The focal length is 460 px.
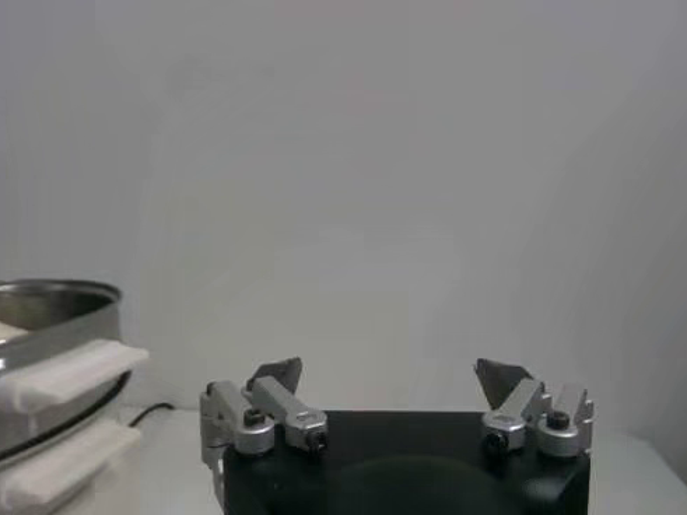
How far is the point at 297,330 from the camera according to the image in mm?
630

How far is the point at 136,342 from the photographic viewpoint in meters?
0.683

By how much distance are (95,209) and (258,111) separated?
27.6 centimetres

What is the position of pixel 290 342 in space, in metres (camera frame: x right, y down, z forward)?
(-0.072, 0.116, 0.634)

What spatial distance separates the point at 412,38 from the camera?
54.7cm

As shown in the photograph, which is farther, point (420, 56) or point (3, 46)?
point (3, 46)

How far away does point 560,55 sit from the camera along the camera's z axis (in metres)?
0.515

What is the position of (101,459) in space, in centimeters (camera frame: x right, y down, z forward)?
(-16.5, 13.8, 31.9)

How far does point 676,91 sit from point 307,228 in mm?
464

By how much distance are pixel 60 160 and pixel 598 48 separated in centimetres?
71.6

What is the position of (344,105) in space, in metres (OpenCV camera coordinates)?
(0.002, -0.190, 0.575)

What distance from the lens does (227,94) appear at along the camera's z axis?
1.981 ft

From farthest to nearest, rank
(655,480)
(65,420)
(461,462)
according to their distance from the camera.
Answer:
1. (655,480)
2. (65,420)
3. (461,462)

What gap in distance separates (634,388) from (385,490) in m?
0.570

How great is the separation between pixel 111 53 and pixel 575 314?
697 mm

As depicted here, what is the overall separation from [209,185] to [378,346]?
1.027 feet

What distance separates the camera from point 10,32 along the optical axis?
2.156 feet

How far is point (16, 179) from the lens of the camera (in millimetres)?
686

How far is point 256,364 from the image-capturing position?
64.9 cm

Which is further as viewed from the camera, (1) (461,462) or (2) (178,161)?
(2) (178,161)

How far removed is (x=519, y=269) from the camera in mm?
560

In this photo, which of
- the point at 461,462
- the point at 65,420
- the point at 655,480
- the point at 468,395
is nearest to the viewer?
the point at 461,462
